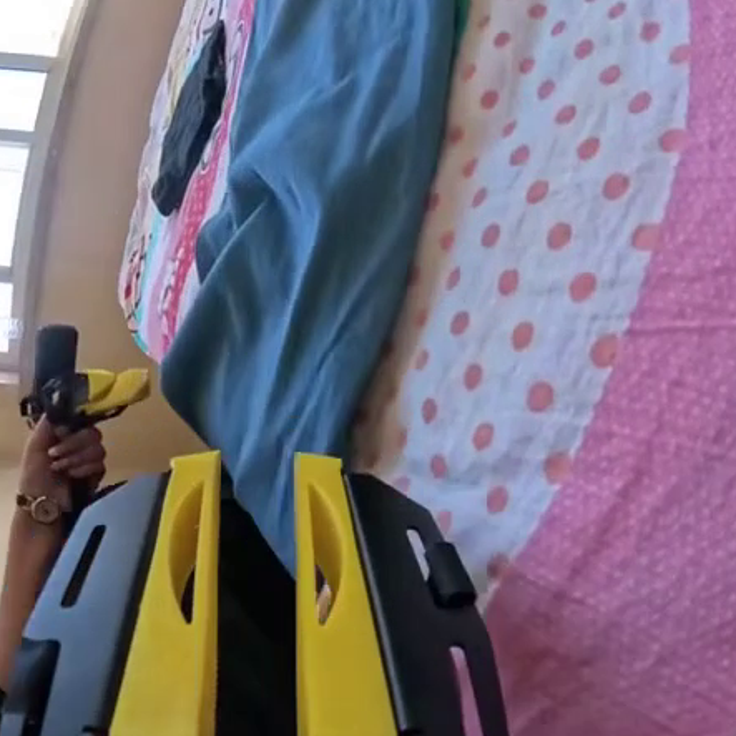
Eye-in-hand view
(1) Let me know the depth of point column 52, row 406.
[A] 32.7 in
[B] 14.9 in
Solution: [B] 14.9 in
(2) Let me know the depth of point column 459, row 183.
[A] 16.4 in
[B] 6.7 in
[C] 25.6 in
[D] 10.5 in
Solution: [B] 6.7 in
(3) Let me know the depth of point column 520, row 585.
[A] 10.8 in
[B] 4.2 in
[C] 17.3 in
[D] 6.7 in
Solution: [B] 4.2 in
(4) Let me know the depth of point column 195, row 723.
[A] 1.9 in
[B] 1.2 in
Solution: [A] 1.9 in
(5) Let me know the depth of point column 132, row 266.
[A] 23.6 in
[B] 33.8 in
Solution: [B] 33.8 in
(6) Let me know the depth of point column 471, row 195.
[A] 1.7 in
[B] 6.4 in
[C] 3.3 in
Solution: [B] 6.4 in
